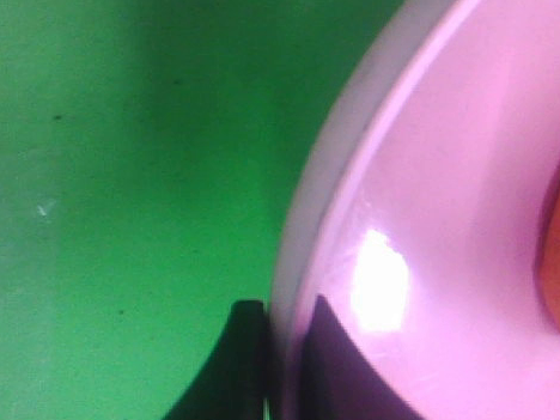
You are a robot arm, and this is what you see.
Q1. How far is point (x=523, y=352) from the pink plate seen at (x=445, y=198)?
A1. Roughly 5.6cm.

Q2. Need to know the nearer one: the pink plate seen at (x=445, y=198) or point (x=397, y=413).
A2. It's point (x=397, y=413).

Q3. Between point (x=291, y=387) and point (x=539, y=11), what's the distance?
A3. Around 9.3cm, point to point.

